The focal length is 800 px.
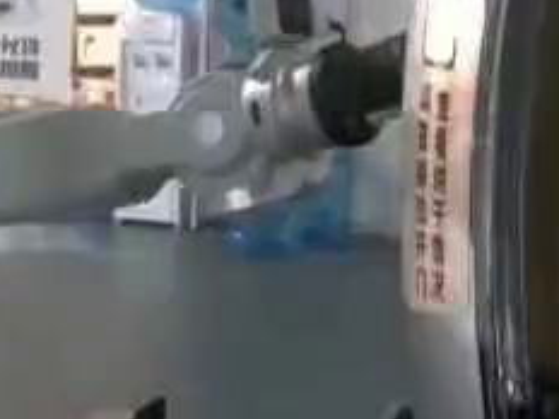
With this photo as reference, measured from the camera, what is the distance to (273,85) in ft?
1.759

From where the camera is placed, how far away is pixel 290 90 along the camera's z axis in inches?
20.76

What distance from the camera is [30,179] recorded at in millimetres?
588

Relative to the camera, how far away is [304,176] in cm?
56.9

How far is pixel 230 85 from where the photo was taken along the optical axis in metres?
0.562

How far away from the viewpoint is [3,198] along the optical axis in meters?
0.590

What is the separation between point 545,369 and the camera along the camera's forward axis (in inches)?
7.40
